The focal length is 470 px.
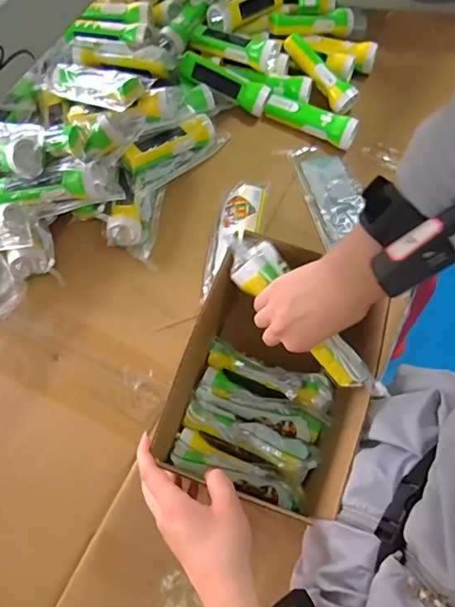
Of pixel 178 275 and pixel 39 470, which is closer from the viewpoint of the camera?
pixel 39 470

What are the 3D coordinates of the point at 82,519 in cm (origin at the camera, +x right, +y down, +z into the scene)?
(-19.4, 28.9, 62.1)

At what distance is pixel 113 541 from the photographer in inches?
22.77

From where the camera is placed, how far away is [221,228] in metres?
0.738

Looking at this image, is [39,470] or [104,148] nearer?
[39,470]

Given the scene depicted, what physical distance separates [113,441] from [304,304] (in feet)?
1.225

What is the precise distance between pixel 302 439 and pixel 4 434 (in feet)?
1.341

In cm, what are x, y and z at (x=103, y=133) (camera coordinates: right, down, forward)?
(-19.5, -26.7, 73.6)

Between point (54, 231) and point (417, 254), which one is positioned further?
point (54, 231)

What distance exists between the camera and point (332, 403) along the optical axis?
0.575m

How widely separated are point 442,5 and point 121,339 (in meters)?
0.950

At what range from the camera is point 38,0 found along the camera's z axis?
26.0cm

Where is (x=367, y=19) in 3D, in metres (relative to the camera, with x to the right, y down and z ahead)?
(0.275, -0.557, 0.927)

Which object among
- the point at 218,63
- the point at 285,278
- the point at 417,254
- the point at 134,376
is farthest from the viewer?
the point at 218,63

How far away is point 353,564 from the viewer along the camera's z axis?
393mm

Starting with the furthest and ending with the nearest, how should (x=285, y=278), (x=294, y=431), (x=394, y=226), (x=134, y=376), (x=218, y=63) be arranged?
1. (x=218, y=63)
2. (x=134, y=376)
3. (x=294, y=431)
4. (x=285, y=278)
5. (x=394, y=226)

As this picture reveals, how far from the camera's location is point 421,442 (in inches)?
16.26

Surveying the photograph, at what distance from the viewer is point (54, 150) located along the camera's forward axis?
713 millimetres

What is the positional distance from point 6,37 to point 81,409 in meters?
0.506

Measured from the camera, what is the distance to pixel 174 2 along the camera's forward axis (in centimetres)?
88.0

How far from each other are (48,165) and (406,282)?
60.4 centimetres

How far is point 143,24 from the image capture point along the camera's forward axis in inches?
32.26

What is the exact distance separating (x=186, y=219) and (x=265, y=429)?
0.367 m
